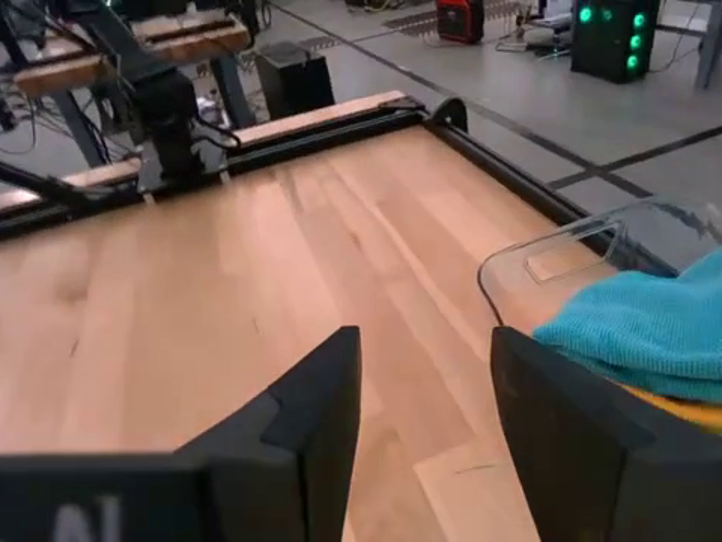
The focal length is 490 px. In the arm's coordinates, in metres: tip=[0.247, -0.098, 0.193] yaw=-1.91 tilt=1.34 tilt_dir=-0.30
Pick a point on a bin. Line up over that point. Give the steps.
Bin: pixel (584, 243)
Spot straight below the gripper: below the image
Gap right in the image: about 0.148 m
Gap up in the image: about 0.314 m
Image right, in the arm's axes = (cos(yaw), sin(yaw)) = (cos(-1.91), sin(-1.91)) = (-0.333, -0.943)
Image up, in the arm's axes = (-sin(yaw), cos(yaw)) = (0.943, -0.333)
Move = gap right * image right + gap up * image up = 0.148 * (-0.333, -0.943) + 0.314 * (0.943, -0.333) = (0.247, -0.244) m
Target = tip + move = (0.247, -0.098) + (0.247, -0.244) = (0.494, -0.342) m
Length of the move = sqrt(0.247^2 + (-0.244)^2) = 0.347 m
Lined up to begin with (within 0.02 m)? 0.347 >= 0.02, so no
